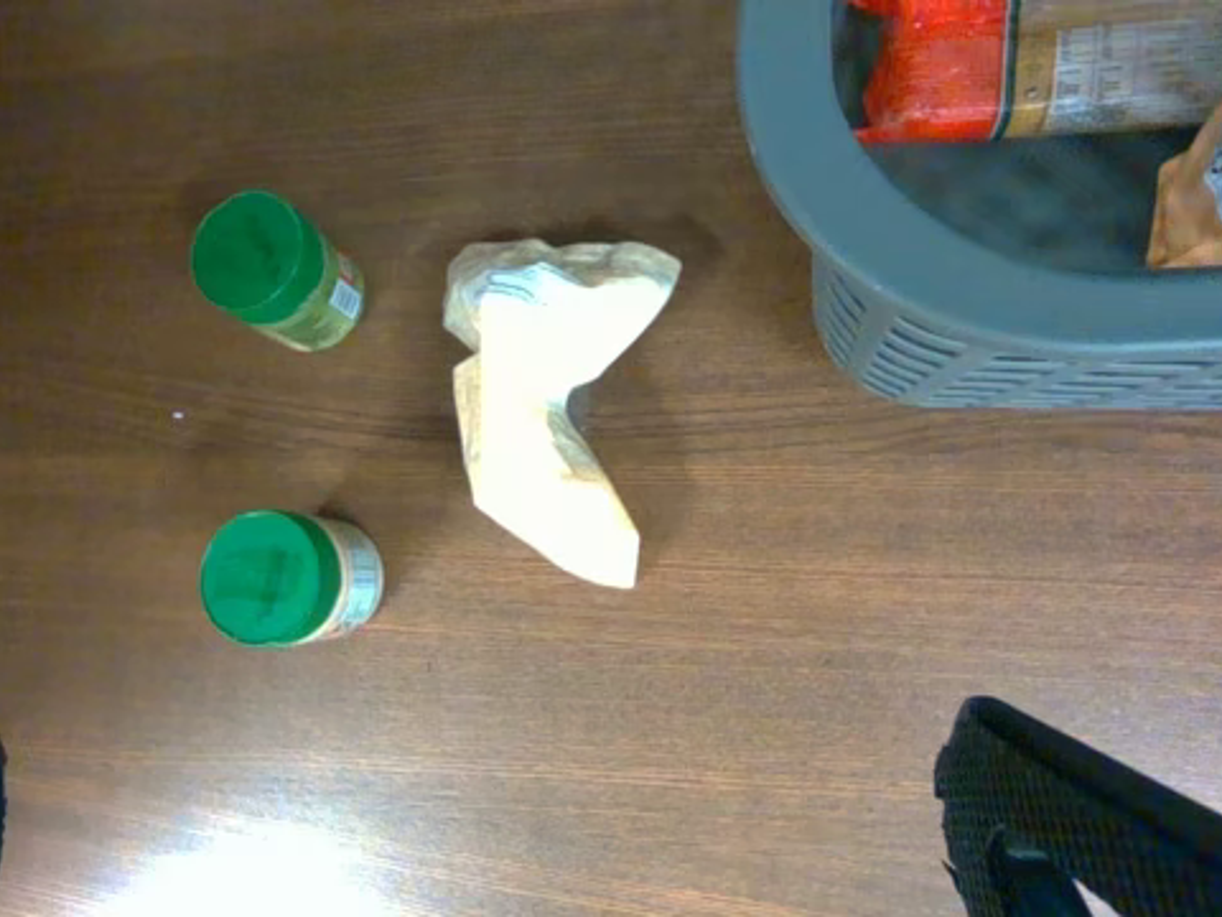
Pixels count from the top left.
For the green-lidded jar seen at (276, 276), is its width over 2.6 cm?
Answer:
yes
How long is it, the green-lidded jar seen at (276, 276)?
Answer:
9.4 cm or so.
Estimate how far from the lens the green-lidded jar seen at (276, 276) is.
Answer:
42.5 cm from the camera.
